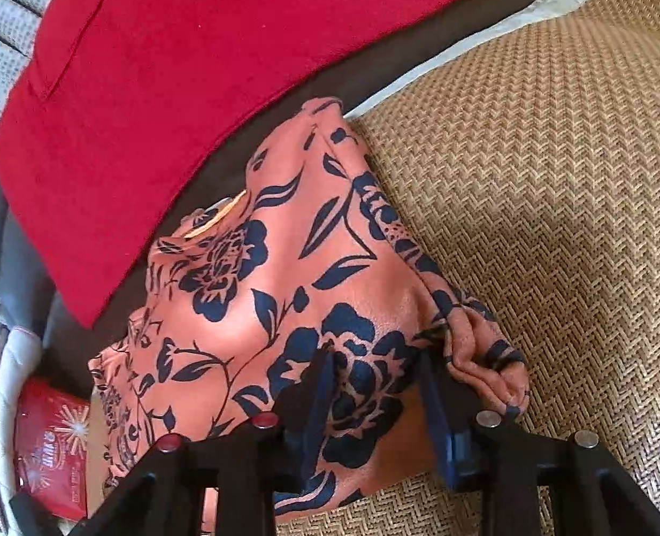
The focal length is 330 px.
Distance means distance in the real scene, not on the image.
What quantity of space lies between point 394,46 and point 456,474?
13.87 inches

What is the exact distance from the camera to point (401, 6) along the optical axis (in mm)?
246

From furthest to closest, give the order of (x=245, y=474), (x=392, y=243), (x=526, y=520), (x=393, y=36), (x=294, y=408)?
1. (x=393, y=36)
2. (x=392, y=243)
3. (x=294, y=408)
4. (x=245, y=474)
5. (x=526, y=520)

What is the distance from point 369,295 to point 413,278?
17 millimetres

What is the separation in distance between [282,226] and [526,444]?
5.27 inches

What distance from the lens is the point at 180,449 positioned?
69mm

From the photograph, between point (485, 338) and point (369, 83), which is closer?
point (485, 338)

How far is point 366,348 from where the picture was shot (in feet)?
0.37

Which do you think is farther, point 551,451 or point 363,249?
point 363,249

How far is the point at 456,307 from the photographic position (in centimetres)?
10.4

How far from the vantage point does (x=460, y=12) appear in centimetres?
24.1

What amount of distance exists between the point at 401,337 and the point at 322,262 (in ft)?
0.15

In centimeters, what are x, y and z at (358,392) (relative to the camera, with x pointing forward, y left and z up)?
(11.5, -1.0, -4.6)

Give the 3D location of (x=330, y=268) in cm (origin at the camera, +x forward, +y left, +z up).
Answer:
(13.3, 0.0, 0.0)

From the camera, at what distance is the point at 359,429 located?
120 millimetres

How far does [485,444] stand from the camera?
64mm

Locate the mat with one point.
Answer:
(609, 214)

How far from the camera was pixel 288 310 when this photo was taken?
140 millimetres
